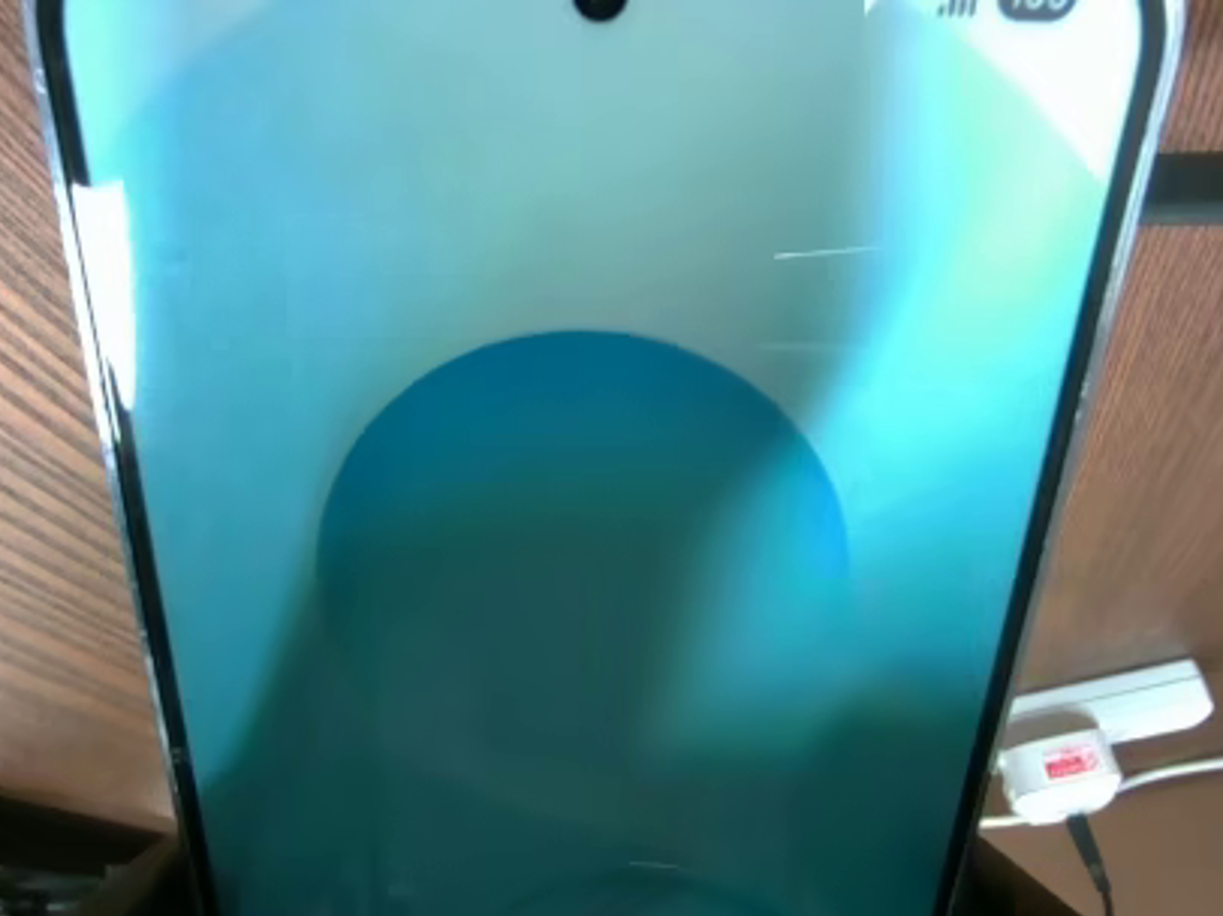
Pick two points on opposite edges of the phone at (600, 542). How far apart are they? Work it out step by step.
Real span ≈ 6.9 cm
Edge pixels: (128, 542), (1043, 542)
Span in pixels = 1043 - 128 = 915 px
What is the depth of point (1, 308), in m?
0.173
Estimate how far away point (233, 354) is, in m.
0.068
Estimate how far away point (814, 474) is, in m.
0.071
